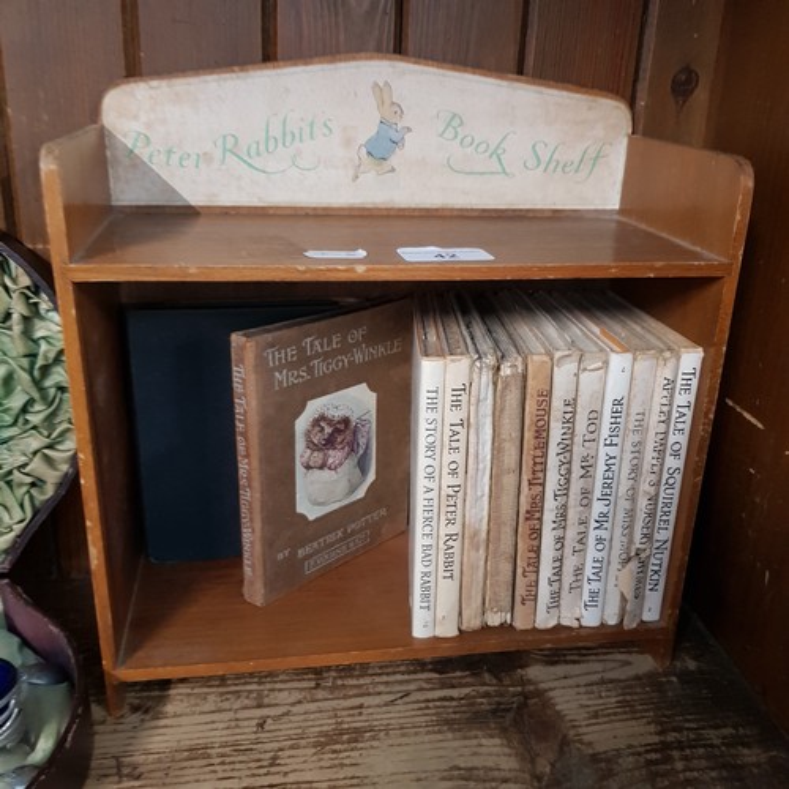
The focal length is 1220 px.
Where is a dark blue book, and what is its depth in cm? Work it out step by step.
Location: (190, 425)
Edge pixels: (180, 560), (196, 308)
Apparent span = sqrt((196 - 180)^2 + (560 - 308)^2) = 253 px
Physical span ≈ 13.6 cm
Depth = focal length * physical span / apparent span = 1220 * 13.6 / 253 = 65.6 cm
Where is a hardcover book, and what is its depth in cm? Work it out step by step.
Location: (425, 469)
Edge pixels: (422, 636), (428, 305)
Apparent span = sqrt((428 - 422)^2 + (636 - 305)^2) = 331 px
Physical span ≈ 16.1 cm
Depth = focal length * physical span / apparent span = 1220 * 16.1 / 331 = 59.3 cm
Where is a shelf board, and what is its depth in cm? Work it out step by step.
Location: (382, 242)
Edge pixels: (84, 251), (728, 265)
Apparent span = sqrt((728 - 84)^2 + (265 - 251)^2) = 644 px
Physical span ≈ 30.4 cm
Depth = focal length * physical span / apparent span = 1220 * 30.4 / 644 = 57.6 cm
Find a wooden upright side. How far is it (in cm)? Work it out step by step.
Location: (93, 377)
Edge pixels: (70, 136), (112, 666)
Apparent span = sqrt((112 - 70)^2 + (666 - 136)^2) = 532 px
Physical span ≈ 24.9 cm
Depth = focal length * physical span / apparent span = 1220 * 24.9 / 532 = 57.1 cm
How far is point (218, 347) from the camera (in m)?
0.644
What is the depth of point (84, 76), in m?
0.617
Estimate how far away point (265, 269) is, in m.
0.530
